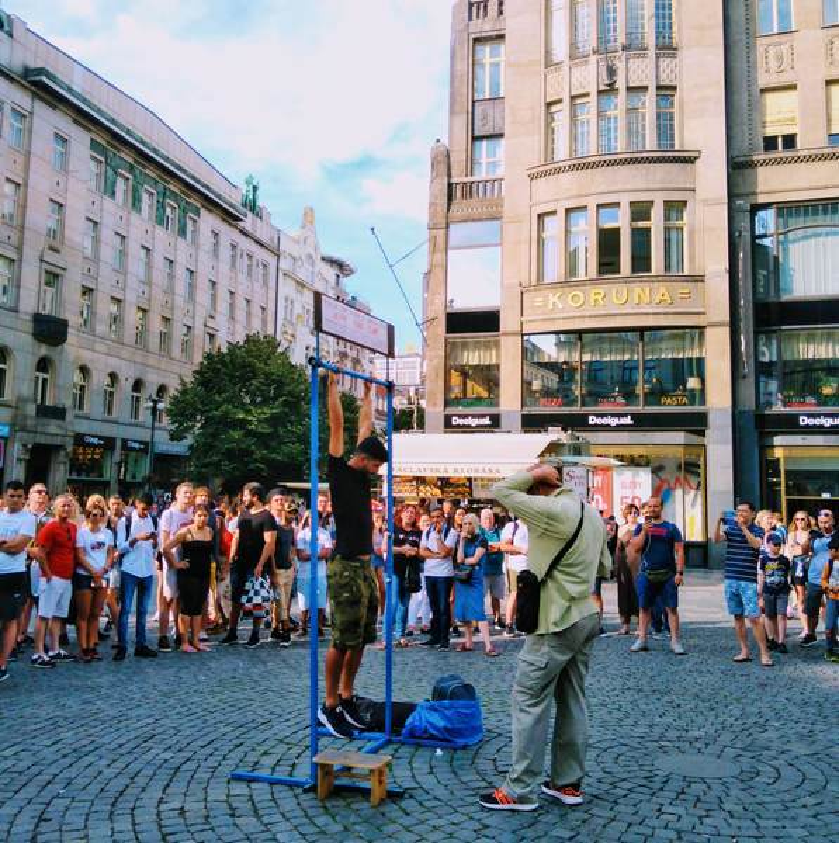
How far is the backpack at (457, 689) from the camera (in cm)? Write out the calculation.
Opposite edges: (430, 693), (477, 693)
True span ≈ 36.3 cm
Apparent span = 477 − 430 = 47 px
Focal length ≈ 820 px
Distance = focal length × true span ÷ apparent span = 820 × 36.3 ÷ 47 = 633.3 cm
